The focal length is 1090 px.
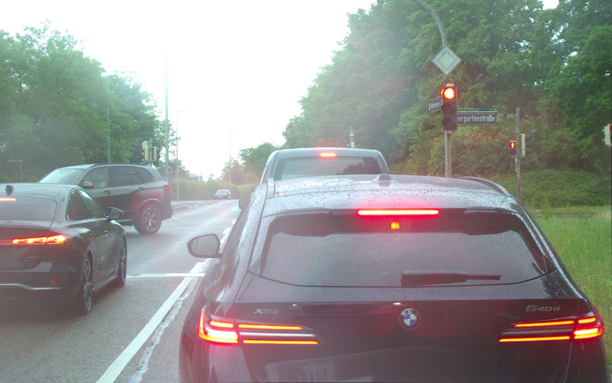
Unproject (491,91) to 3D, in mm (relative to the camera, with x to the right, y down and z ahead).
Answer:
(9841, -4988, 57344)

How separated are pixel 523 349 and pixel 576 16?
50184 mm

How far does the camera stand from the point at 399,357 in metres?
4.18

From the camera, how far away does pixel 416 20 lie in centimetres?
6930

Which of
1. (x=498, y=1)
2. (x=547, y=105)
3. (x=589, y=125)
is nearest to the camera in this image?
(x=589, y=125)

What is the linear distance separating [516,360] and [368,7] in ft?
218

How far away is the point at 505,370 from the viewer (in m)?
4.12

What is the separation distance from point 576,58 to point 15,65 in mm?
37400

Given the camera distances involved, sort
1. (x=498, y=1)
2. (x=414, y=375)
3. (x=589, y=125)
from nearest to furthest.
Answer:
1. (x=414, y=375)
2. (x=589, y=125)
3. (x=498, y=1)

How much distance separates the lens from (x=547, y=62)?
2106 inches

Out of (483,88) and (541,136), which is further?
(483,88)

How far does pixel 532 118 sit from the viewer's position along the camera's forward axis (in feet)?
167

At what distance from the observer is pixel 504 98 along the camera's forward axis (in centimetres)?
5838

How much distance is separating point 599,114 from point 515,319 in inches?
1805

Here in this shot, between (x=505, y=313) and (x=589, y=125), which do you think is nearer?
(x=505, y=313)

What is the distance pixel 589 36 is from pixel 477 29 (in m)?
9.65

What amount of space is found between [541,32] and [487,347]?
56663 mm

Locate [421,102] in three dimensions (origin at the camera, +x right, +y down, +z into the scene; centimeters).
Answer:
(691, -494, 6398)

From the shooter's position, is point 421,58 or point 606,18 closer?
point 606,18

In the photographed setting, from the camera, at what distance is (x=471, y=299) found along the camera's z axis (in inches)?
165

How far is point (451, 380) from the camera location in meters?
4.14

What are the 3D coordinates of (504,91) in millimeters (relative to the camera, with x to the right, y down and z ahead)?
(10741, -5100, 58505)

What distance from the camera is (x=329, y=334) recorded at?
414 cm
